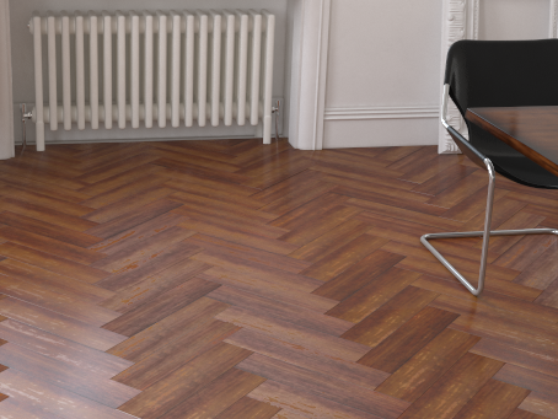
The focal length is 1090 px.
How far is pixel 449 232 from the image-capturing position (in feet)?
15.8

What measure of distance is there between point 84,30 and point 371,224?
1.93 meters

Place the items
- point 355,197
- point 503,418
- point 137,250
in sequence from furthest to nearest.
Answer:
point 355,197 → point 137,250 → point 503,418

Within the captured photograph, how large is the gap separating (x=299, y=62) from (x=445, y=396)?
279 cm

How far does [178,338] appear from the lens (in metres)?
3.75

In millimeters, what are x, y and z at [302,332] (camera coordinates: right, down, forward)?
(82, 430, 3844)

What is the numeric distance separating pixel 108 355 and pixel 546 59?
222 cm

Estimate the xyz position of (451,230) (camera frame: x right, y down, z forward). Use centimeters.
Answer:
(76, 9, 489)

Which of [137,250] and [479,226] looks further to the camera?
[479,226]

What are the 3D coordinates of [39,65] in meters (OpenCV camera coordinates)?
(-1.25, -0.75, 5.64)

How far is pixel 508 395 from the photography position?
3493 mm

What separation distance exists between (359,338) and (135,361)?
31.1 inches

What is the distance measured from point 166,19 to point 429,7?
4.66ft

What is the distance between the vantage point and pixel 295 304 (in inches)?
160

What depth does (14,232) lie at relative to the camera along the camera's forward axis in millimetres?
4623

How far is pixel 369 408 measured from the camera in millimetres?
3369

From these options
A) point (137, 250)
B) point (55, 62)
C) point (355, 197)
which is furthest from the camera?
point (55, 62)

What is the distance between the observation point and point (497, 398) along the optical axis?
137 inches

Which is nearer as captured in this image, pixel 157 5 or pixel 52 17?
pixel 52 17

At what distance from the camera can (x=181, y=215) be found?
4921 mm

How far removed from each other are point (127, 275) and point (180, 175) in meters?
1.32

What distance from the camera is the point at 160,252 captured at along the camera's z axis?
4.49 m

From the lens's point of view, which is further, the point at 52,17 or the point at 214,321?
the point at 52,17
